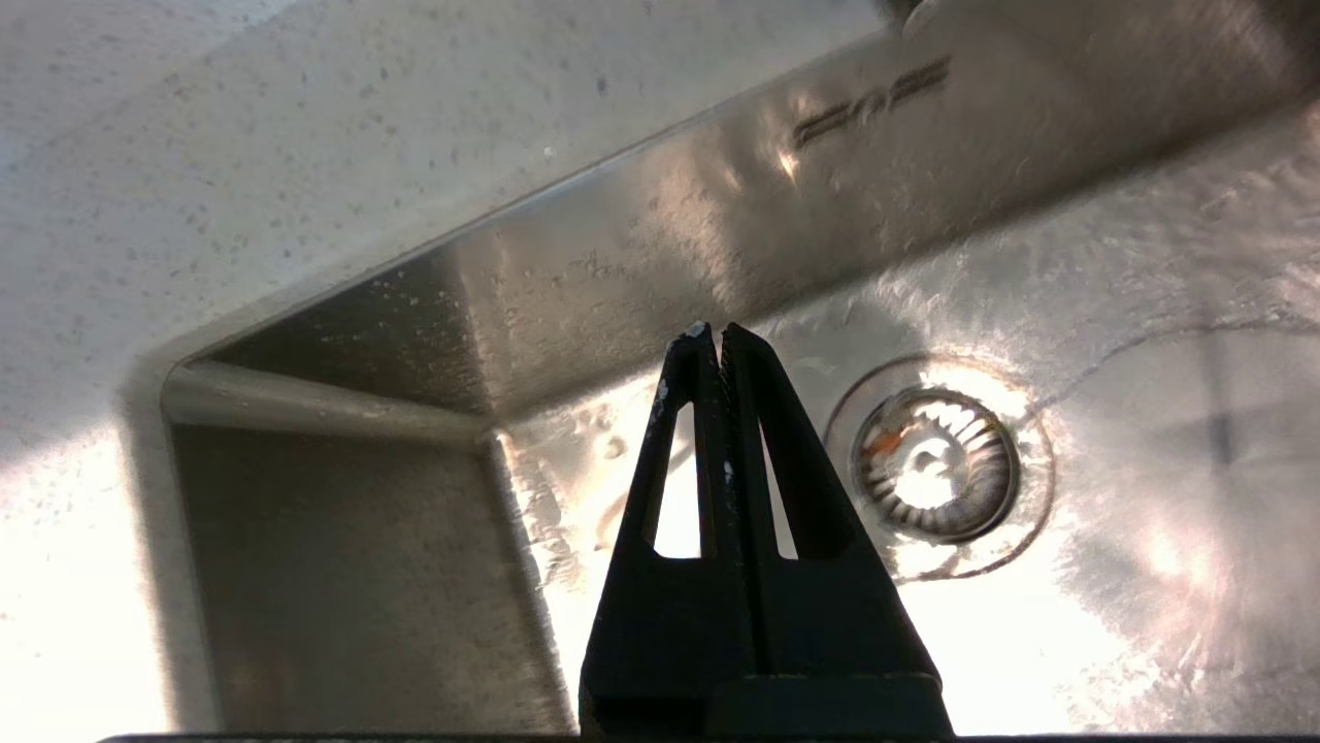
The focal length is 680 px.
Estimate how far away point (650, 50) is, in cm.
19.5
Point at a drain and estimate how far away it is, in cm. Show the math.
Pixel: (932, 455)
Opposite edges: (857, 440), (1015, 487)
Size in the image = sqrt((1015 - 857)^2 + (487 - 440)^2) = 165 px
Actual size: about 8.6 cm
Depth = focal length * actual size / size in the image = 680 * 8.6 / 165 = 35.4 cm
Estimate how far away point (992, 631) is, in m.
0.355
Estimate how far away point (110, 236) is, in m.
0.214
